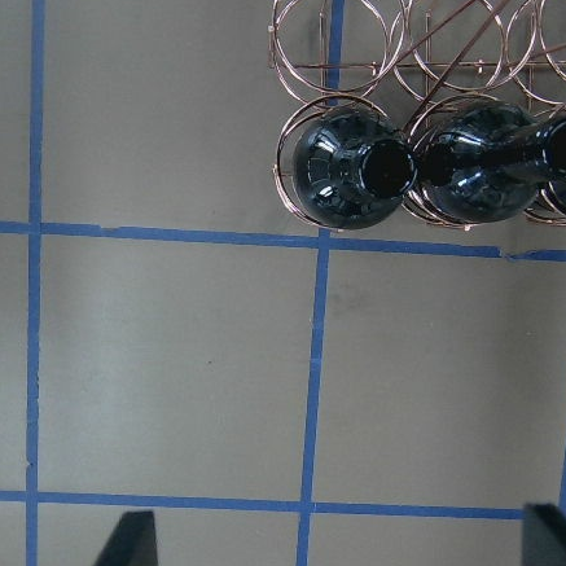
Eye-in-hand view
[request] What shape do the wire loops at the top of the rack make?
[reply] Circles
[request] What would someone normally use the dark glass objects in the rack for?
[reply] Holding drinks, such as wine
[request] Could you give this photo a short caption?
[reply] Dark bottles in a copper-coloured wire rack on a taped grid
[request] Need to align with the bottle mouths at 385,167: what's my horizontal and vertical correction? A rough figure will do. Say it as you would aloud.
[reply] Right by twenty-eight millimetres and up by one hundred six millimetres.
